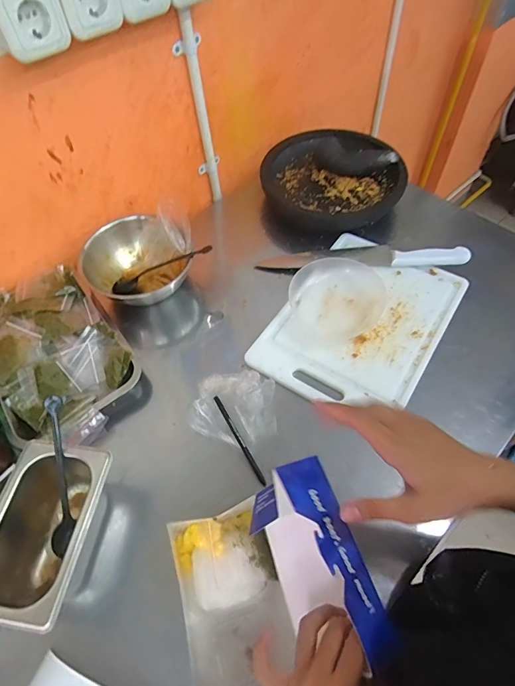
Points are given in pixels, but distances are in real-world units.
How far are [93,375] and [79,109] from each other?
16.45 inches

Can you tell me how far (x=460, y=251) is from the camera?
71.4 centimetres

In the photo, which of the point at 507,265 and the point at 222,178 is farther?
the point at 222,178

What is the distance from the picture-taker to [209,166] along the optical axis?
2.891 feet

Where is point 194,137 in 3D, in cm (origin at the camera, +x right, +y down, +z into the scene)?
(-13.0, -42.0, 82.3)

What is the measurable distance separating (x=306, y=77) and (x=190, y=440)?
90.4cm

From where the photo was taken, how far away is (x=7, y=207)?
65.2 centimetres

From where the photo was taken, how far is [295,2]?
83.4 centimetres

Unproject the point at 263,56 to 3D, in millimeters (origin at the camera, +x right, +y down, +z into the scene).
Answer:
(13, -609, 856)

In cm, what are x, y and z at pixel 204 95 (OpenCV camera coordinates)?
(-10.1, -47.5, 77.1)

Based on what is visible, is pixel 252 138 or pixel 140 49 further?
pixel 252 138

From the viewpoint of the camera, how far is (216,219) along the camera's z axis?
3.193 ft

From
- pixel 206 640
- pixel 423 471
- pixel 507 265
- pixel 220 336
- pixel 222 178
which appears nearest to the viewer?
pixel 423 471

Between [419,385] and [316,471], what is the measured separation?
0.27m

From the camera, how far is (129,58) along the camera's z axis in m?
0.64

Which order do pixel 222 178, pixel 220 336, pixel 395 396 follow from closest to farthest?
pixel 395 396, pixel 220 336, pixel 222 178

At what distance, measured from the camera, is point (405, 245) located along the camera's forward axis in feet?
2.63

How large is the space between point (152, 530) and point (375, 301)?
49.6 cm

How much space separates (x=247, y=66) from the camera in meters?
0.83

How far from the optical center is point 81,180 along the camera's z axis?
2.318 feet

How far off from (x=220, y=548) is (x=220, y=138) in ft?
2.56

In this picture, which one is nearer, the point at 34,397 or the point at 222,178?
the point at 34,397

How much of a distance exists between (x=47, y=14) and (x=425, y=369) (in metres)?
0.70
